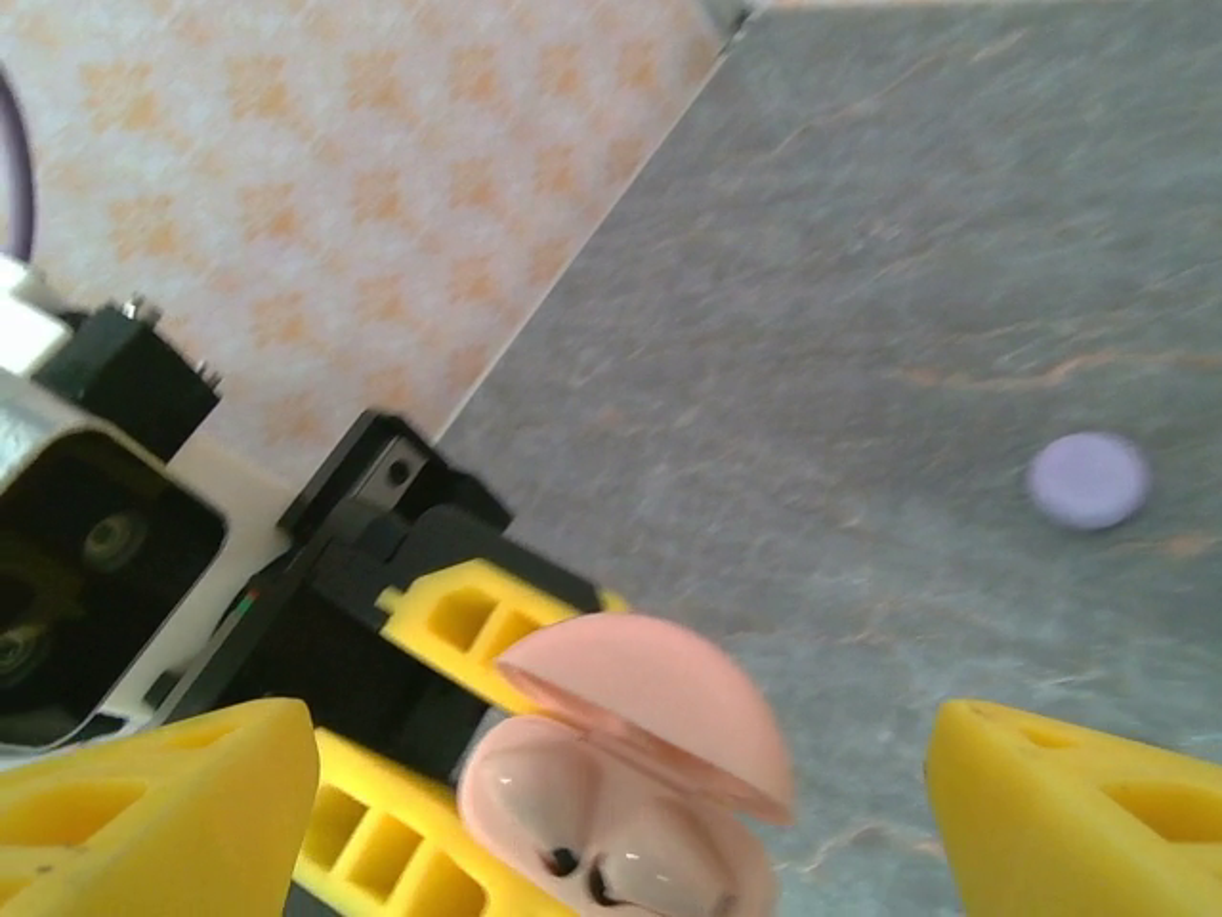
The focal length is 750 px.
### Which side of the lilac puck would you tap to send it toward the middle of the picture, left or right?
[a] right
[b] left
a

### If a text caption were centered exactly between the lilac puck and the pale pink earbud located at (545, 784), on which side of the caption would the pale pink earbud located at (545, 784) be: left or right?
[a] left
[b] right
a

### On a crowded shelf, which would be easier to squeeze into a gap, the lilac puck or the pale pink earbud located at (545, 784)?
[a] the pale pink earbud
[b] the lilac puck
a

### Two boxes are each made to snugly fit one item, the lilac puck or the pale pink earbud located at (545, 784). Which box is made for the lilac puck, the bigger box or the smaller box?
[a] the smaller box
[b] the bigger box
b

